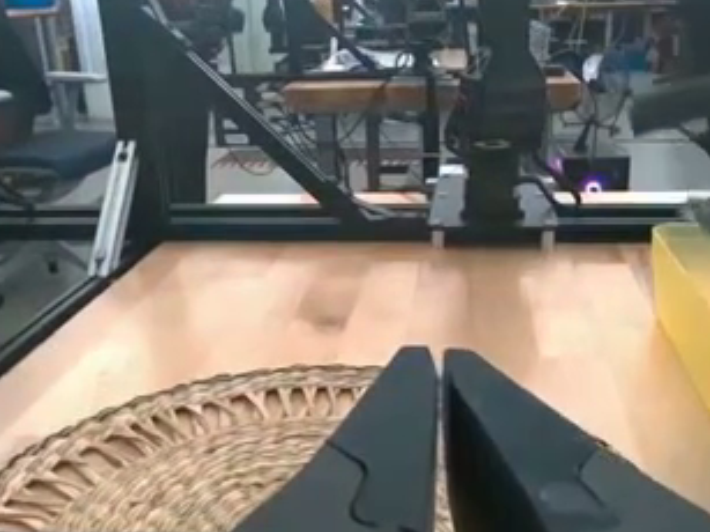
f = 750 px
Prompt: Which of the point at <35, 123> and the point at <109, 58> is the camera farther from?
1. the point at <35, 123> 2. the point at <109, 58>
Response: 1

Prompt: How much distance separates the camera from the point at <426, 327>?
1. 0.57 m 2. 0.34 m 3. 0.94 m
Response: 1

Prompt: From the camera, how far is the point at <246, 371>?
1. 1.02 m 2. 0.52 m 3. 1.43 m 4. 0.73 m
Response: 2

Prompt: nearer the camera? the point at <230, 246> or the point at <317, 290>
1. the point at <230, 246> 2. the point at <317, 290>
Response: 2

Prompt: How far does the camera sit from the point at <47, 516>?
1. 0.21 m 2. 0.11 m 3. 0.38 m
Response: 3

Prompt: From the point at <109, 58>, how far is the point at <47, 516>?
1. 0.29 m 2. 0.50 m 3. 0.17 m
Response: 2

